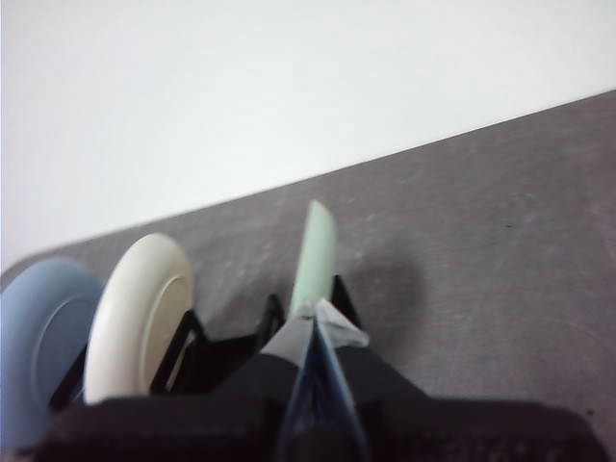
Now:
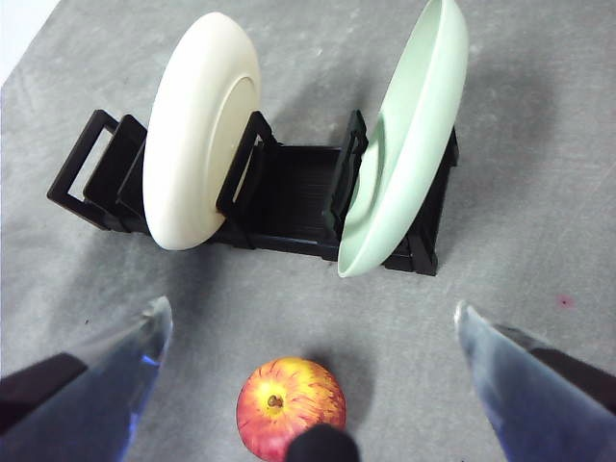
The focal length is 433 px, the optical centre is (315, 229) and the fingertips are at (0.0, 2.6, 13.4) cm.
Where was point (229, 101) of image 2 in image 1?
[166, 293]
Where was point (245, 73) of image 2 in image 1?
[180, 275]
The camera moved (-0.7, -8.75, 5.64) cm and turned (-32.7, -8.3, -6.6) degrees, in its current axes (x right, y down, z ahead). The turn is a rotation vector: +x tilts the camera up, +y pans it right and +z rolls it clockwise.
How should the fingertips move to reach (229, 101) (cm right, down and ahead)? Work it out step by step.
In image 1: (166, 293)
Lens distortion: small
Corrected for the turn = (166, 293) rotated by (32.7, 8.3, 6.6) degrees = (233, 21)
Shift in y = 21 - 101 = -80 px
Pixels from centre = 21 - 229 = -208 px
Depth = (focal length · move down - pixels from centre · move ahead) / shift = (433 · (-8.75) - (-208) · 5.64) / (-80) = (-3788.75 - (-1173.12)) / (-80) = -2615.63 / (-80) = 32.7 cm
Right of the camera = (x - centre x) · depth / focal length = (229 - 315) · 32.7 / 433 = -6.5 cm
Down from the camera = (y - centre y) · depth / focal length = (101 - 229) · 32.7 / 433 = -9.7 cm
Offset = (right, down, depth) - fingertips = (-6.5, -9.7, 32.7) - (0.0, 2.6, 13.4) = (-6.5, -12.3, 19.3) cm
Would the fingertips close on that exact spot? no
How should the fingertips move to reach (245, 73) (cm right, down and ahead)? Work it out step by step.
In image 1: (180, 275)
Lens distortion: small
Corrected for the turn = (180, 275) rotated by (32.7, 8.3, 6.6) degrees = (247, 1)
Shift in y = 1 - 73 = -72 px
Pixels from centre = 1 - 229 = -228 px
Depth = (focal length · move down - pixels from centre · move ahead) / shift = (433 · (-8.75) - (-228) · 5.64) / (-72) = (-3788.75 - (-1285.92)) / (-72) = -2502.83 / (-72) = 34.8 cm
Right of the camera = (x - centre x) · depth / focal length = (245 - 315) · 34.8 / 433 = -5.6 cm
Down from the camera = (y - centre y) · depth / focal length = (73 - 229) · 34.8 / 433 = -12.5 cm
Offset = (right, down, depth) - fingertips = (-5.6, -12.5, 34.8) - (0.0, 2.6, 13.4) = (-5.6, -15.1, 21.4) cm
Would the fingertips close on that exact spot? no
